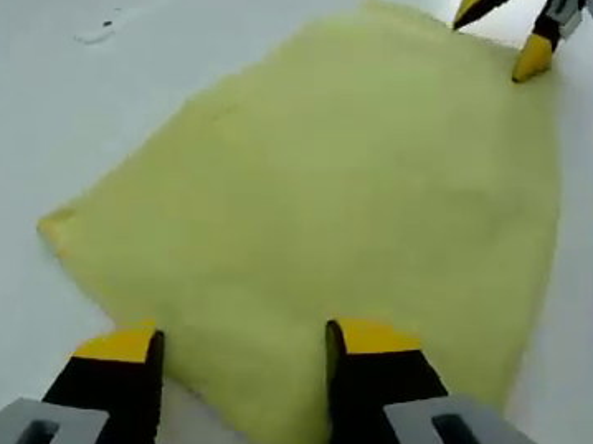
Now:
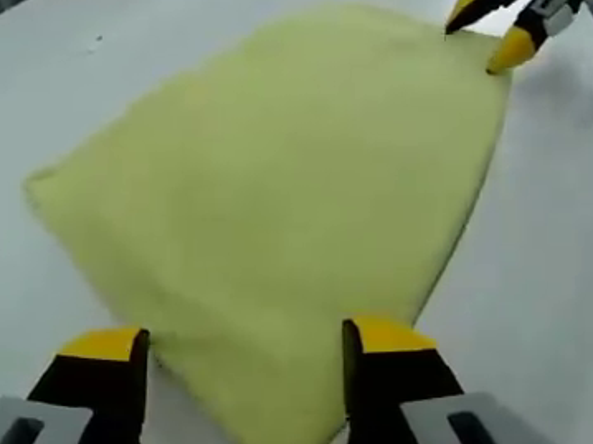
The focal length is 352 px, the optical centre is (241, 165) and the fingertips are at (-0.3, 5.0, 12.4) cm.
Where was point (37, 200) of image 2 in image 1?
[55, 243]
